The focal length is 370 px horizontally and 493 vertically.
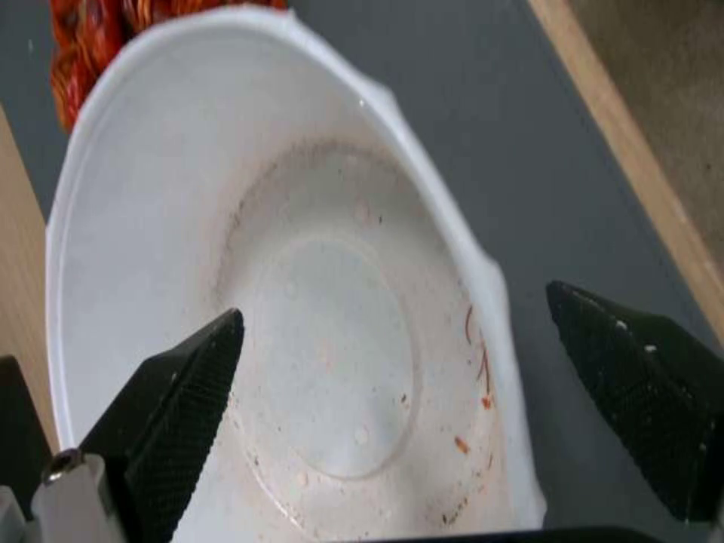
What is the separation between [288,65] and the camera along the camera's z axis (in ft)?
0.533

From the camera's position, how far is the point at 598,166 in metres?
0.167

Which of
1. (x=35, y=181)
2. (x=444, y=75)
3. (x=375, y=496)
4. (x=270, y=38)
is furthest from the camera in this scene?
(x=35, y=181)

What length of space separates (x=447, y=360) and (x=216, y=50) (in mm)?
163

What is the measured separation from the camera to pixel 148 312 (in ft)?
0.738

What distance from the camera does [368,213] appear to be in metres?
0.218

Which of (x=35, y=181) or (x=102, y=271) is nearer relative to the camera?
(x=102, y=271)

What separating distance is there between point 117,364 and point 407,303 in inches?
6.77

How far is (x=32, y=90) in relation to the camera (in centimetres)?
36.6

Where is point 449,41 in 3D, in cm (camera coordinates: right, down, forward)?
(4.6, -8.9, 18.8)

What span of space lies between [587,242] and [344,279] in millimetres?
131

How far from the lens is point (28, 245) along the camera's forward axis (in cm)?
41.1

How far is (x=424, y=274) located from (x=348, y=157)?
67 millimetres

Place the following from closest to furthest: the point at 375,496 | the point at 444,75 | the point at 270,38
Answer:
the point at 270,38 → the point at 444,75 → the point at 375,496

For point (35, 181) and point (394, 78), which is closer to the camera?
point (394, 78)

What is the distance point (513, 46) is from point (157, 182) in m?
0.192

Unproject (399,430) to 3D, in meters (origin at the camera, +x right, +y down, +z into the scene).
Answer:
(0.024, 0.073, 0.228)

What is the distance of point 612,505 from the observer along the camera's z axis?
0.595 ft

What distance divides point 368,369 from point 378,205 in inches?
3.02

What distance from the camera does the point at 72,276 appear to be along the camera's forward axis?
0.656ft

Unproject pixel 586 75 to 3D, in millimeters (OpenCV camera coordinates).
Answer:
(102, -66, 164)

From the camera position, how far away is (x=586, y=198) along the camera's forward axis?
0.170 meters

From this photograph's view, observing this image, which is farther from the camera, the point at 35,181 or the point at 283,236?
the point at 35,181
